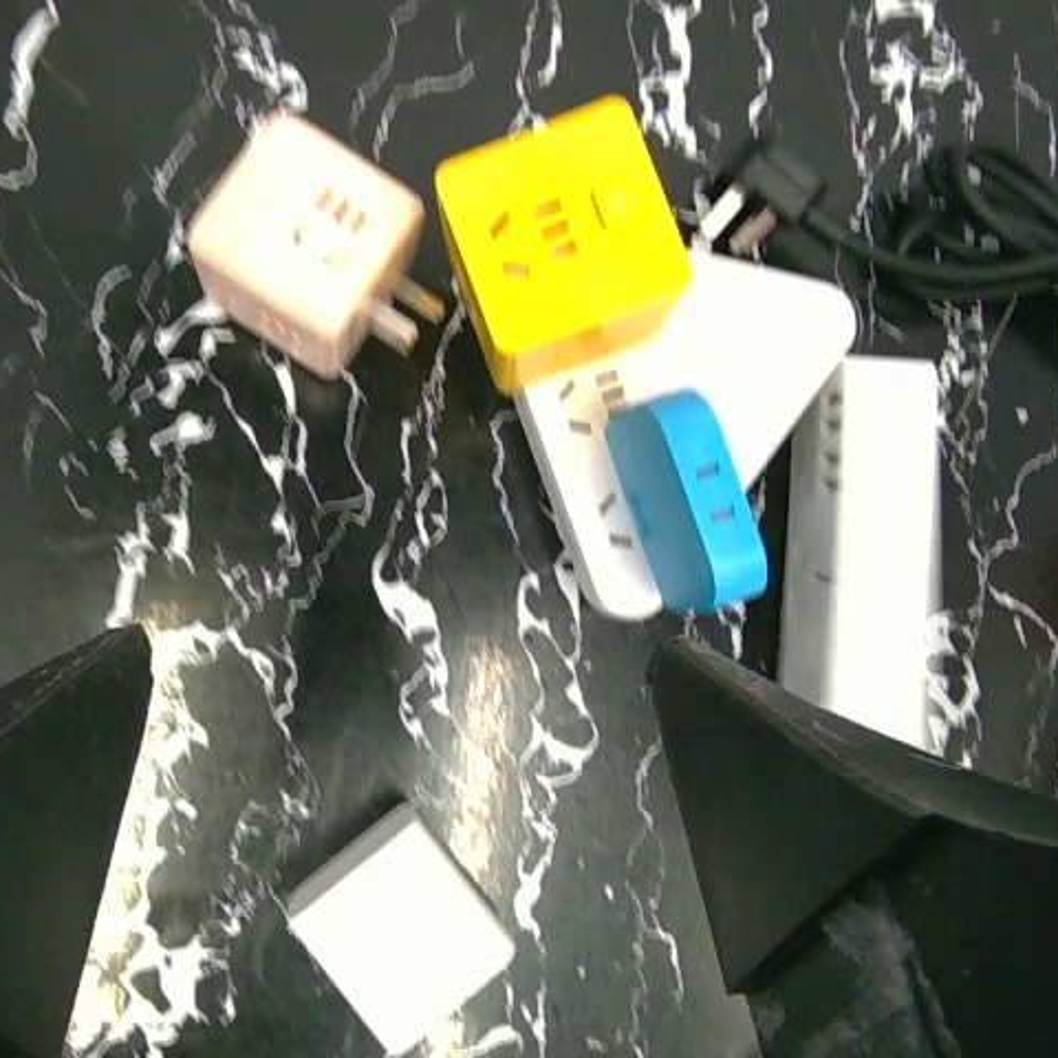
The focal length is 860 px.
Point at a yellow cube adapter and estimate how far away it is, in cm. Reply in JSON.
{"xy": [569, 254], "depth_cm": 23.8}
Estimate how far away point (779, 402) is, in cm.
29.3
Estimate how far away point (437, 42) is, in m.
0.338
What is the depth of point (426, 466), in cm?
32.3
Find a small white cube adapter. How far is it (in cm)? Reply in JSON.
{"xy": [393, 920], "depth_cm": 27.7}
